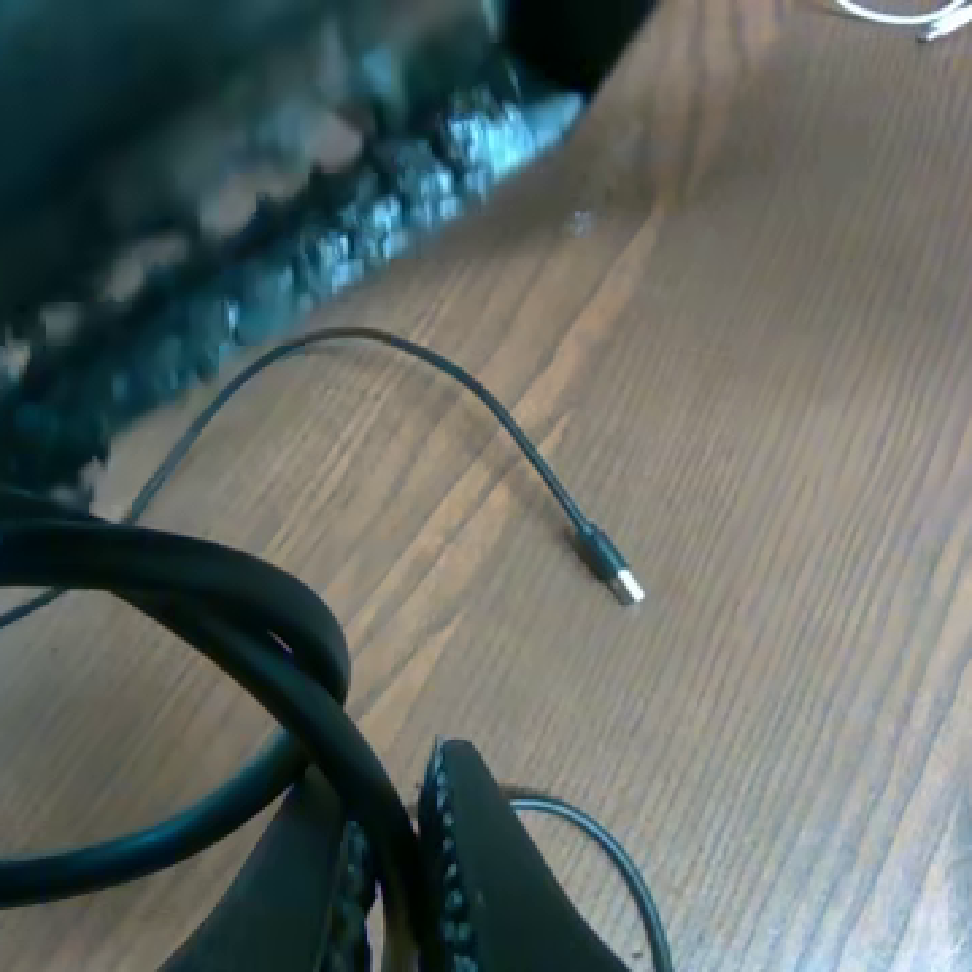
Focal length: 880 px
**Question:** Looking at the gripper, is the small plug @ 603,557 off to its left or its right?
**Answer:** right

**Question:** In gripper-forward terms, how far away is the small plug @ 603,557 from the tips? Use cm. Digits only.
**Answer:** 23.1

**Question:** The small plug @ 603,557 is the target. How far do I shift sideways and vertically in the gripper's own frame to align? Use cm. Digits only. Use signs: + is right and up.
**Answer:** 8.1, -10.6

